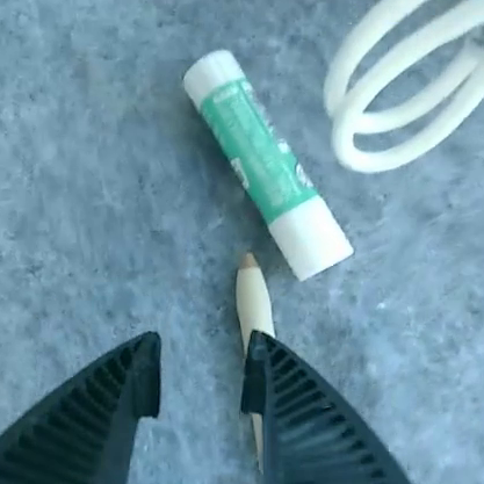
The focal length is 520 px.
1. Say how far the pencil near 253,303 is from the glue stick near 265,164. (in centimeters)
It's about 4.5 centimeters.
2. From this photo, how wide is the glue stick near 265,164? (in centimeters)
Approximately 1.9 centimeters.
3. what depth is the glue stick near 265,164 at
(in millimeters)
I'd say 166 millimeters.
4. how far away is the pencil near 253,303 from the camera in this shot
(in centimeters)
That's 16.7 centimeters.
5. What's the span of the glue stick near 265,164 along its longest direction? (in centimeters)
It's about 8.0 centimeters long.
